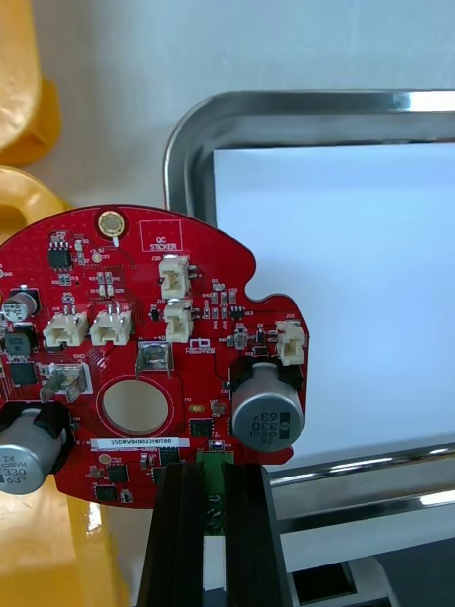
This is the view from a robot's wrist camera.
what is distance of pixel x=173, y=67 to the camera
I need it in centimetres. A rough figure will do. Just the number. 20
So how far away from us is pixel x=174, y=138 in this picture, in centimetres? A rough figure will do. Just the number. 18
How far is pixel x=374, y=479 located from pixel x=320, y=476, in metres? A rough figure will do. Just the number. 0.04
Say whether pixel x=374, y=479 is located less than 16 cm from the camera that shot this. No
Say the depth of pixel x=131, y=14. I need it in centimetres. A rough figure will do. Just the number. 19
